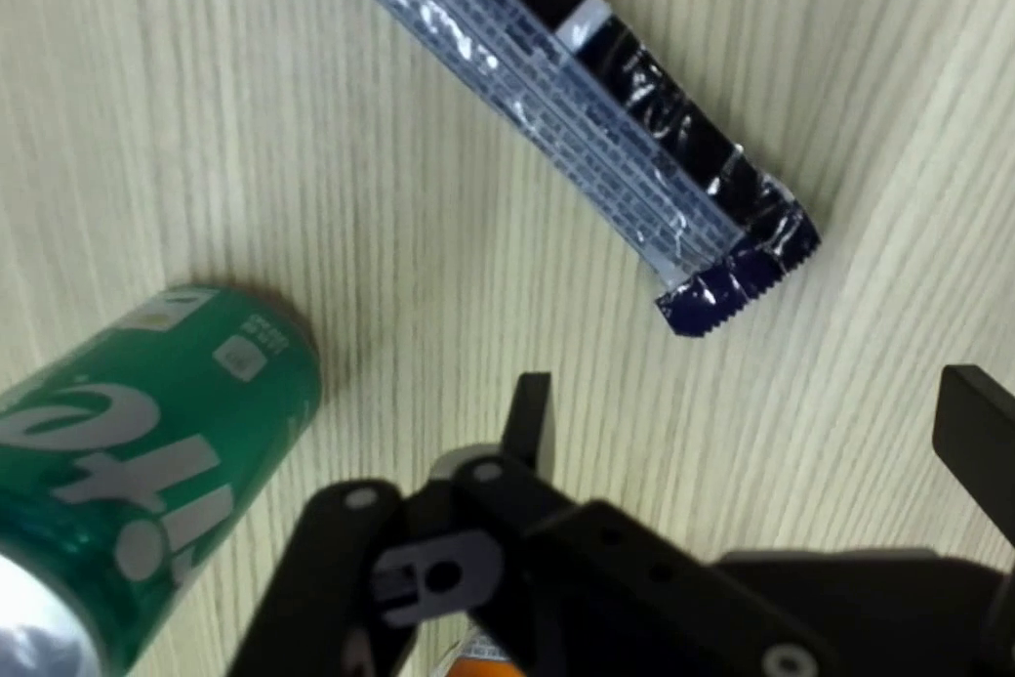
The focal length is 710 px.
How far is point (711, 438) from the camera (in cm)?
22.9
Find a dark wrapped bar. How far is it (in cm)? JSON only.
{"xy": [586, 111], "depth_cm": 16.5}
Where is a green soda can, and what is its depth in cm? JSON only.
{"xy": [157, 452], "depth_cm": 14.4}
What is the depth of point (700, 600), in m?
0.078
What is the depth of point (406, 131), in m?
0.188
